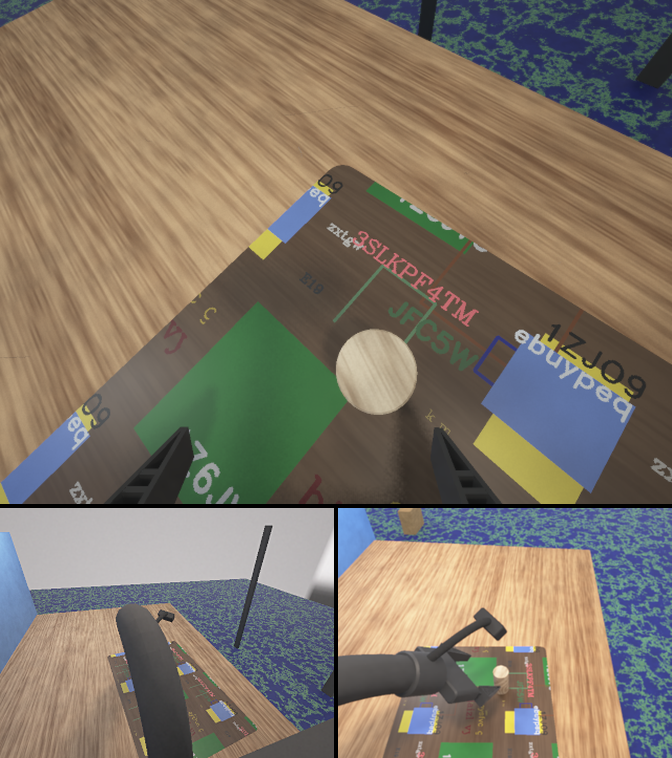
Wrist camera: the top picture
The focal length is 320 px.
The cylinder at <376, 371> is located 37 mm from the end effector's fingertips.
